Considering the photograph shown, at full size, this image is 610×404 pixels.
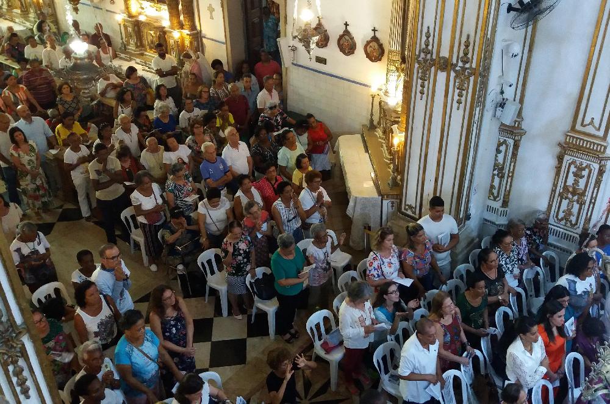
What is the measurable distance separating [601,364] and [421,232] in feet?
6.52

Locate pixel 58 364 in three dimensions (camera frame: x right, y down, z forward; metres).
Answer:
(-1.96, 1.29, 4.53)

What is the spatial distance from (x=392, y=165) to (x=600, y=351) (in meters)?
3.26

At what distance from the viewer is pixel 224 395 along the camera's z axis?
13.8ft

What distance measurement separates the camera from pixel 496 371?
15.5 ft

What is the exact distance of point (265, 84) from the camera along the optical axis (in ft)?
28.1

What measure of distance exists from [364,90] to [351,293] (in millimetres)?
4646

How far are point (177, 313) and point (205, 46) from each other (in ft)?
23.8

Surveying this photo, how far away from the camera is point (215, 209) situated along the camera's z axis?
598cm

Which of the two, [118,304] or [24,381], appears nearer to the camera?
[24,381]

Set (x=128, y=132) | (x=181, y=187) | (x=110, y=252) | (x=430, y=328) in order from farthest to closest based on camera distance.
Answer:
(x=128, y=132) > (x=181, y=187) > (x=110, y=252) > (x=430, y=328)

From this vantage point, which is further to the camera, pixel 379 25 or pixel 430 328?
pixel 379 25

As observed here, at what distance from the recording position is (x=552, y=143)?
5832 mm

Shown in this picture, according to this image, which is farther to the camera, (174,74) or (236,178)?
(174,74)

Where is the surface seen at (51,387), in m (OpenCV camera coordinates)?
(-1.11, 0.81, 2.48)

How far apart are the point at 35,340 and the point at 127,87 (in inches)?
294

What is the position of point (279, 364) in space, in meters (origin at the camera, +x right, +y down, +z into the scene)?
(-0.18, 1.16, 4.07)

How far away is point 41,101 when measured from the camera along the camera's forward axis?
9602 mm

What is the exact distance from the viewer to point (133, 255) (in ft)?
22.9

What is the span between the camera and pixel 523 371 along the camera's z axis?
4238mm

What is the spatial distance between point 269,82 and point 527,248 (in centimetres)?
448

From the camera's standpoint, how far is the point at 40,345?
7.87 feet

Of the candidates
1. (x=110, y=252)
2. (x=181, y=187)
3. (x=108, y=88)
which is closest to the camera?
(x=110, y=252)
